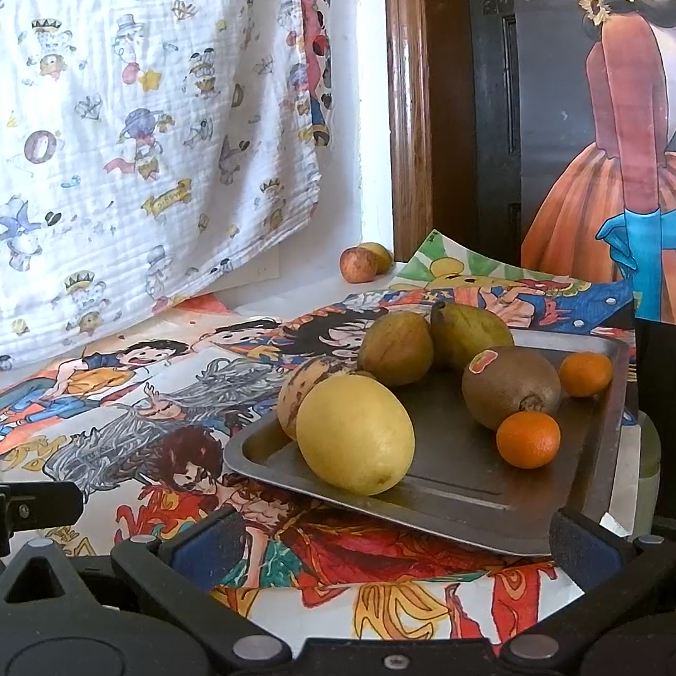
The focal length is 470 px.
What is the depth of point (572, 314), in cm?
46.9
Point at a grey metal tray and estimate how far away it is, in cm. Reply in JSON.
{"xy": [460, 491], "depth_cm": 23.0}
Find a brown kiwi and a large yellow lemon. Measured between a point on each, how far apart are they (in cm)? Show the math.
Brown kiwi: at (505, 380), depth ≈ 25.9 cm
Large yellow lemon: at (354, 431), depth ≈ 20.8 cm
Difference in the image plane ≈ 8.3 cm
Depth difference = 25.9 - 20.8 = 5.1 cm
Distance = √(difference in the image plane² + depth difference²) = √(8.3² + 5.1²) = 9.7 cm
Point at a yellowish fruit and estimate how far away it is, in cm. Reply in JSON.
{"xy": [379, 249], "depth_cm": 78.0}
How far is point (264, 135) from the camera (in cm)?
56.2
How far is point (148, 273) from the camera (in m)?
0.46
